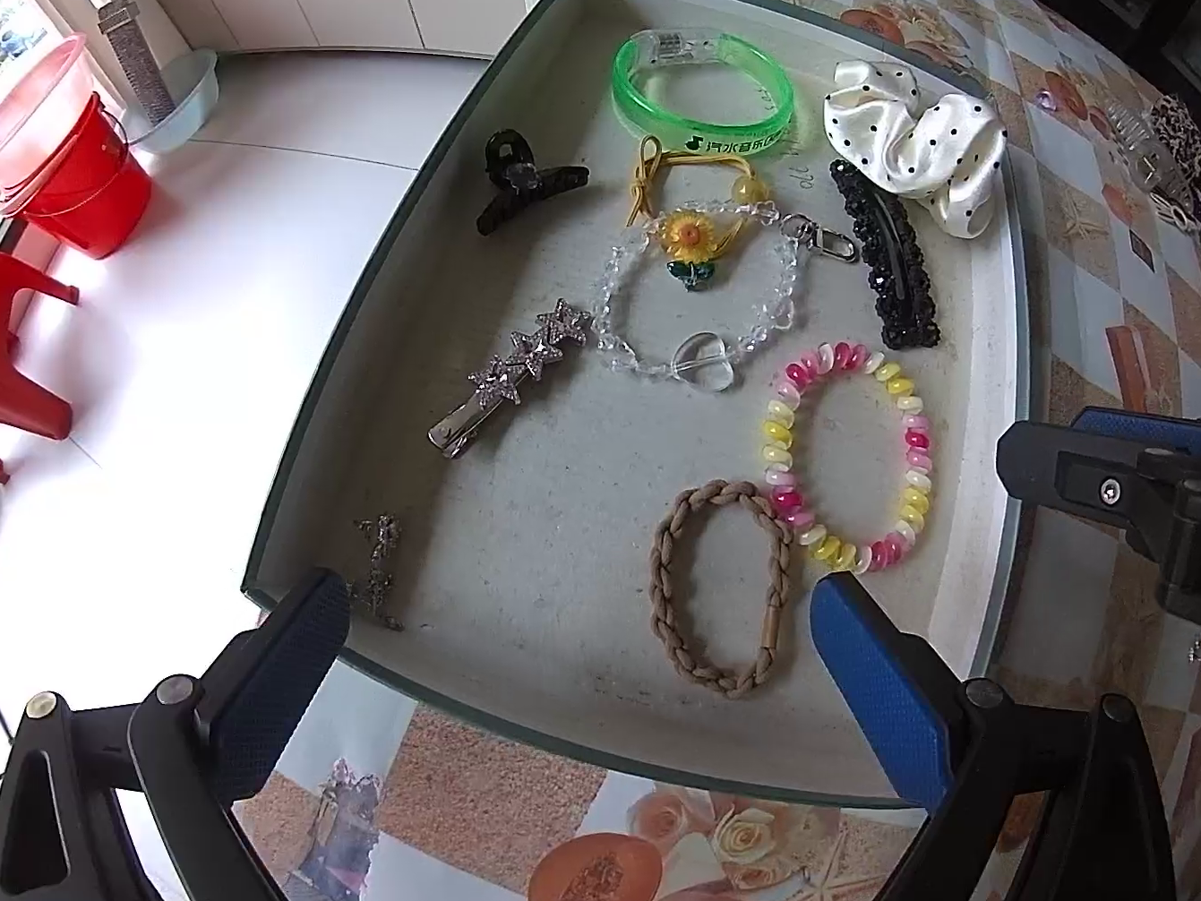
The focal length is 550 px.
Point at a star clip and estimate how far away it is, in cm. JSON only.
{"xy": [513, 372], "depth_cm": 16.6}
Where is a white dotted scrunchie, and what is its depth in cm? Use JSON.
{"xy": [921, 143], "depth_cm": 15.3}
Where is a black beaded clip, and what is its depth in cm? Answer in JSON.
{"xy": [889, 260], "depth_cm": 17.5}
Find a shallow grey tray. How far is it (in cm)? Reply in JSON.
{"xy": [979, 358], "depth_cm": 16.9}
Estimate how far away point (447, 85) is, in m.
0.94
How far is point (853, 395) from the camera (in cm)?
16.9
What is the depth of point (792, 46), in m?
0.20
